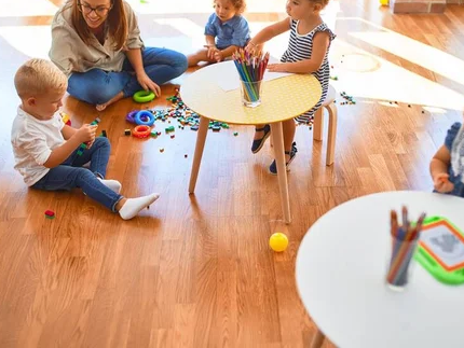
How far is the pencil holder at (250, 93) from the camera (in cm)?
184.3
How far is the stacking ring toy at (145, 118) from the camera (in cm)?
263.9
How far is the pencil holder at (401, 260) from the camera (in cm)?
107.2
